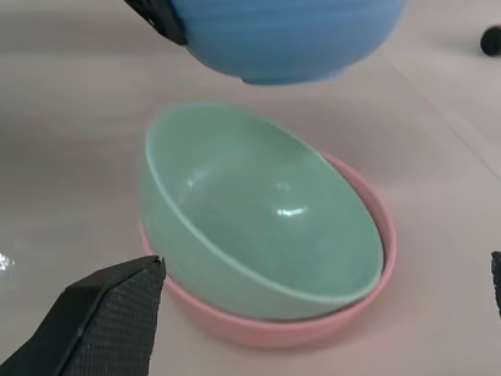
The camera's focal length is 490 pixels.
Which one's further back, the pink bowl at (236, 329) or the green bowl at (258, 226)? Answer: the green bowl
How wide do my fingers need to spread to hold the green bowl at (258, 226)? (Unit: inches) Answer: 4.6 in
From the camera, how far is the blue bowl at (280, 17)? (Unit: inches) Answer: 7.8 in
